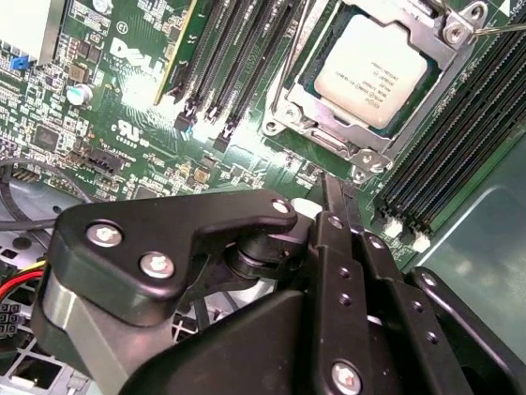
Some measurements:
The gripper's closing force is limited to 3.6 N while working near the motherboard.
Question: how wide the cpu at pixel (374, 70) is (mm)?
Answer: 43 millimetres

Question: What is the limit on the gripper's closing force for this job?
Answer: The closing force is limited to 3.6 N.

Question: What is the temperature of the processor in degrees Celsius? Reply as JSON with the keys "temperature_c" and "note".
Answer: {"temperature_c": null, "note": "The photo can't show the processor's temperature."}

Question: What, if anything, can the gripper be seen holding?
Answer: Nothing clearly visible

Question: Where along the depth axis is the cpu at pixel (374, 70), counting from the camera (mm)?
Answer: 173 millimetres

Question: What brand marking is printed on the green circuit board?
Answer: The green board has the Dell name printed on it in white.

